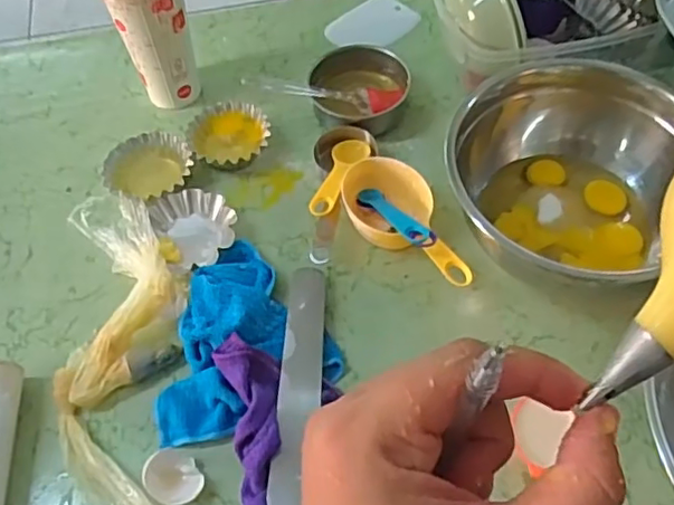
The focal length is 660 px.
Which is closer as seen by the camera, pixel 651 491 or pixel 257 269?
pixel 651 491

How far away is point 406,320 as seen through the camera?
64.5 cm

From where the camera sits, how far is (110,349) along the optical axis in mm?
596

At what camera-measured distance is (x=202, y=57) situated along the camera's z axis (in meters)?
0.840

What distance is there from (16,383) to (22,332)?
6.6 cm

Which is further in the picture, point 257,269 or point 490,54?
point 490,54

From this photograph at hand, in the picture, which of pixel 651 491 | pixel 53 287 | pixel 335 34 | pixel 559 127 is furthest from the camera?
pixel 335 34

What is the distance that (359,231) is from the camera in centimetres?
67.1

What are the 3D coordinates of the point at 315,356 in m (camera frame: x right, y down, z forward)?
(-0.019, 0.095, 0.599)

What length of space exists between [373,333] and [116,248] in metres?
0.267

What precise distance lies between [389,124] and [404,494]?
62.6 cm

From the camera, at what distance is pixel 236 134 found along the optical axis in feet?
2.467

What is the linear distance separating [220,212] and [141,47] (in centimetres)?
20.3

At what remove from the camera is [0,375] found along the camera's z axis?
584 mm

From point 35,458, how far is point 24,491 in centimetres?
2.9

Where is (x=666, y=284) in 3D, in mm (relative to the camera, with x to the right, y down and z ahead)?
(98, 9, 192)

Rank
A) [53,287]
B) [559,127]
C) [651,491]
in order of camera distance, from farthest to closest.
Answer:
[53,287], [559,127], [651,491]

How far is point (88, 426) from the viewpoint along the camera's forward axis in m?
0.586

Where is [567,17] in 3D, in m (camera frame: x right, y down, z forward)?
(0.276, -0.282, 0.781)

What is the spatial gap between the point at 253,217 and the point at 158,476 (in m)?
0.282

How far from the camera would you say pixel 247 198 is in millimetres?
719

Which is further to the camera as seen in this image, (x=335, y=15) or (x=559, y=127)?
(x=335, y=15)

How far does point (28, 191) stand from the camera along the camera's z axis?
73.5 cm
